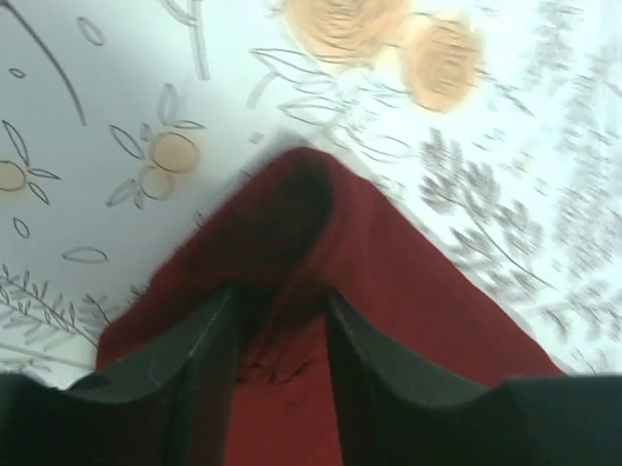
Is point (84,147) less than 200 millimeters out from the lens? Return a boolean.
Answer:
True
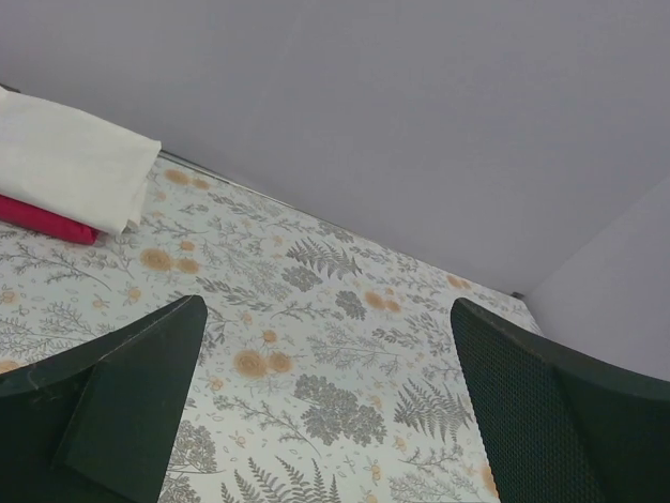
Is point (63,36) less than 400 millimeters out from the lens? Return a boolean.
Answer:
False
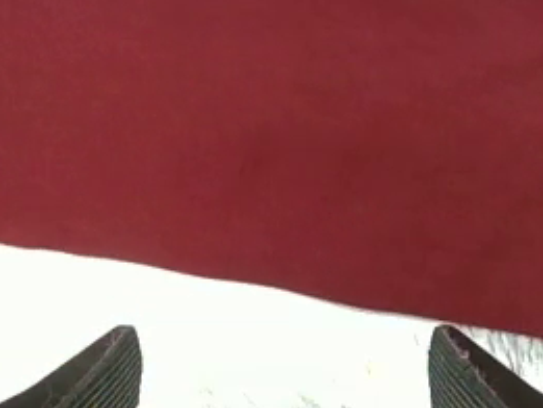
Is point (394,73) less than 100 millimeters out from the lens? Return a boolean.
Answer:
False
